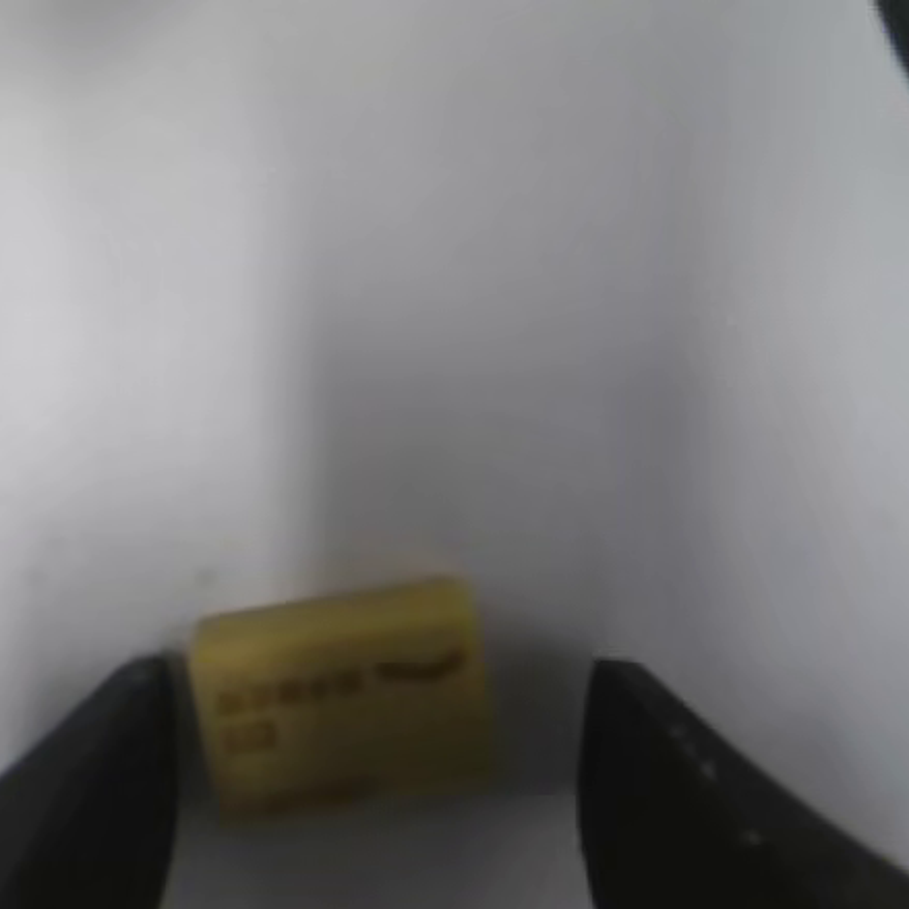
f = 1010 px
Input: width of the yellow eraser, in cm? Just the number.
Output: 2.3
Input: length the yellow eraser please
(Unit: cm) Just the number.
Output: 3.3
